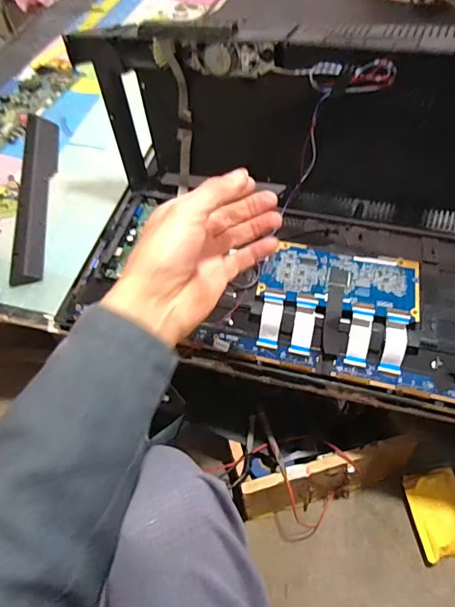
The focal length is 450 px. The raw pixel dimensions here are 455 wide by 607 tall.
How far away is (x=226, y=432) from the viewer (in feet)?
2.371

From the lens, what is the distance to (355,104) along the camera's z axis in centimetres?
60.1

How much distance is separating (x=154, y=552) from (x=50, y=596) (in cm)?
6.3

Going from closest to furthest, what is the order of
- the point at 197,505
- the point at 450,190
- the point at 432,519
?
1. the point at 197,505
2. the point at 450,190
3. the point at 432,519

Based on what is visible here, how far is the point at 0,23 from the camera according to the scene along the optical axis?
1.327 meters

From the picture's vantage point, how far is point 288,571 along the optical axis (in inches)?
27.60

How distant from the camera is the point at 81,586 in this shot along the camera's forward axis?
272 mm

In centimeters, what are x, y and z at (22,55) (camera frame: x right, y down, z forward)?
(-47.4, -57.4, 101.8)

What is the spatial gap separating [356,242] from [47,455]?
0.480 metres

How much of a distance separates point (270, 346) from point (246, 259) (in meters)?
0.200

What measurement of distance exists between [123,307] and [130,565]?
16.8 cm

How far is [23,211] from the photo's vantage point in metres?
0.723

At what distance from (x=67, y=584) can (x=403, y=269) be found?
490 millimetres

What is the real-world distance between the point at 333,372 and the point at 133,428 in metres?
0.326

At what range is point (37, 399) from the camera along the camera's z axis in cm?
27.1

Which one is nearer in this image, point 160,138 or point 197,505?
point 197,505

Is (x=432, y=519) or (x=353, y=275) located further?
(x=432, y=519)

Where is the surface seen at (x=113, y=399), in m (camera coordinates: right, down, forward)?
(-0.071, 0.060, 0.283)

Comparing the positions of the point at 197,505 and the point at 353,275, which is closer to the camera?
the point at 197,505

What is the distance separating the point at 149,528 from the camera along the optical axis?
0.296m

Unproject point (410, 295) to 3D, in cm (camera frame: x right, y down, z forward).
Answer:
(22.5, -1.0, 54.7)

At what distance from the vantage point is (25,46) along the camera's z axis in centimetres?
103.6

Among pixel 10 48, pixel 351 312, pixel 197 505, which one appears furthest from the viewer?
pixel 10 48
